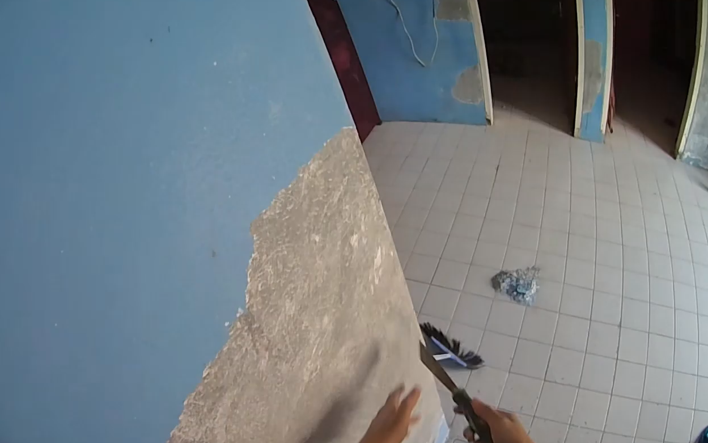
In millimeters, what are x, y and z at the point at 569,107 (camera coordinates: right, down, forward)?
(1958, -1085, 2640)

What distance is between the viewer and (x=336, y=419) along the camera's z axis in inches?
16.68

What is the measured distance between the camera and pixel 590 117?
8.275ft

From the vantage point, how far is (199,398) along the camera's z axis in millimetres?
222

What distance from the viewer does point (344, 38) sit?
2.804 metres

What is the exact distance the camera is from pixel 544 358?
1.566m

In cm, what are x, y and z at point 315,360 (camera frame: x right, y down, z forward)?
(-4.2, 15.1, 35.9)

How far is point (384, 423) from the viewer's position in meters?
0.361

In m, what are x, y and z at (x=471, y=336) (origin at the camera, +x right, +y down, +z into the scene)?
(0.661, 0.626, 1.803)

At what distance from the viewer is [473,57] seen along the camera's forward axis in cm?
273.7

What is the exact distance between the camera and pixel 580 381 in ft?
4.575

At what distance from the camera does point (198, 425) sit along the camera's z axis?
0.220m
